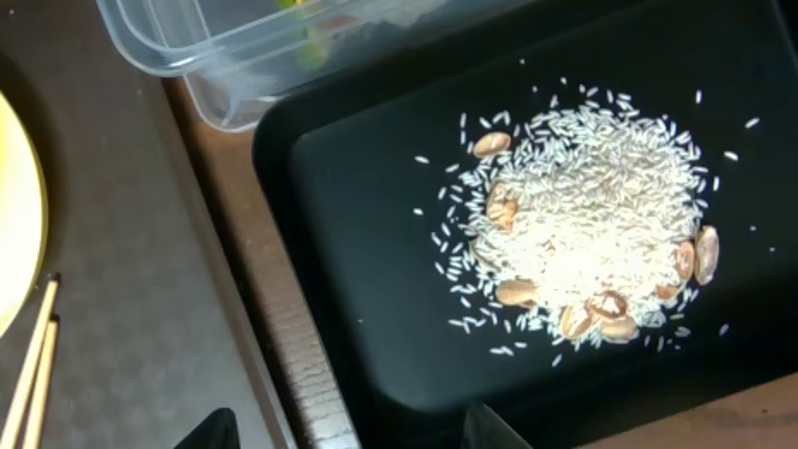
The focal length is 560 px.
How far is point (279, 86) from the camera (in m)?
0.266
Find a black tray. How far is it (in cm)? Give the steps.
Position in the image: (752, 23)
Edge pixels: (544, 0), (684, 409)
Size in the image = sqrt((684 - 544)^2 + (409 - 0)^2) = 432 px
Real size: about 19.5 cm
Distance from the camera = focal length * real size / size in the image = 560 * 19.5 / 432 = 25.3 cm
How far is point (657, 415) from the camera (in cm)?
24.9
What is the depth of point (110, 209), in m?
0.287
